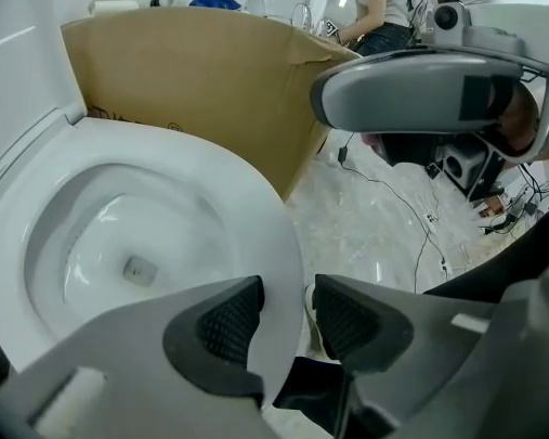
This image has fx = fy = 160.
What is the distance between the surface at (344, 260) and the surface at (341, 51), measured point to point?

0.825 meters.

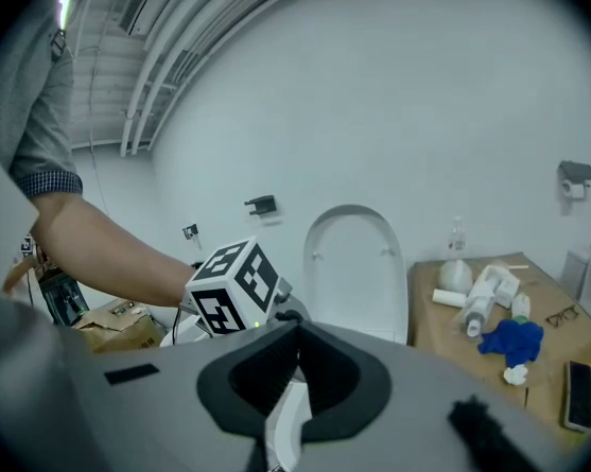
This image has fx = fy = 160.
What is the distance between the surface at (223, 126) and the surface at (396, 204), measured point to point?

1.255 meters.

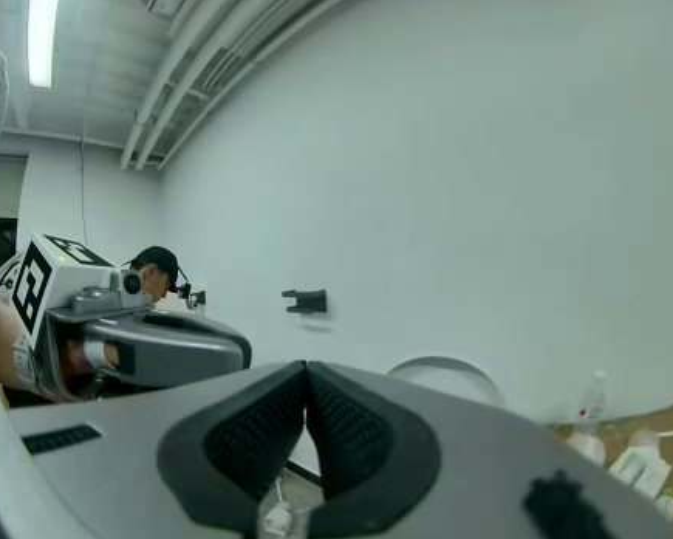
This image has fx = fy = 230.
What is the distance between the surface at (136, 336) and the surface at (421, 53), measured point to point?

1.078 meters.

